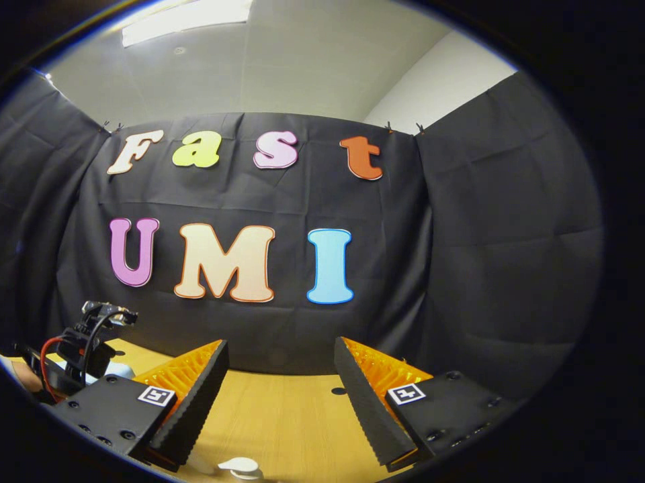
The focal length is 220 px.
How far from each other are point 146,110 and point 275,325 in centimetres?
309.1

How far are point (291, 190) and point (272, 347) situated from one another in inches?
28.05

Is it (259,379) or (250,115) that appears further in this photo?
(250,115)

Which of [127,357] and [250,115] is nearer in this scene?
[127,357]

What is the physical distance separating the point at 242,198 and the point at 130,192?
56.8cm

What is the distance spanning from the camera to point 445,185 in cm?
87.1

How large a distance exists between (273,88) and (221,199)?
6.257 ft

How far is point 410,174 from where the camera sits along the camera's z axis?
983 mm

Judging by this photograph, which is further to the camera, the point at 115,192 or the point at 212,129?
the point at 212,129

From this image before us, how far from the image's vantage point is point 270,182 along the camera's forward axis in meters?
0.85

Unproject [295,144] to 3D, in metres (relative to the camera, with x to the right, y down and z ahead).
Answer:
(-0.107, -0.521, 0.921)

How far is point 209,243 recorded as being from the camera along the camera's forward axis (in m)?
0.72

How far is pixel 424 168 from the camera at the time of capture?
3.311ft

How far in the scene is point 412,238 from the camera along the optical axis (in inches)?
36.13

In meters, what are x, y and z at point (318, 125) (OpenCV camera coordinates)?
(0.006, -0.687, 0.975)

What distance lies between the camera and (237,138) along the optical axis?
0.87 metres

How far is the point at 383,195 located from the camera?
937 mm
